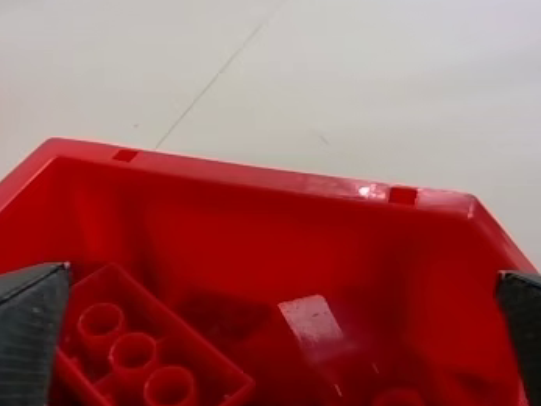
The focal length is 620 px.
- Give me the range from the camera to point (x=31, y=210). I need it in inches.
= 7.9
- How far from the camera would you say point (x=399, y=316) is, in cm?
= 17.9
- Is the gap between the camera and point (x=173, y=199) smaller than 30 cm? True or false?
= true
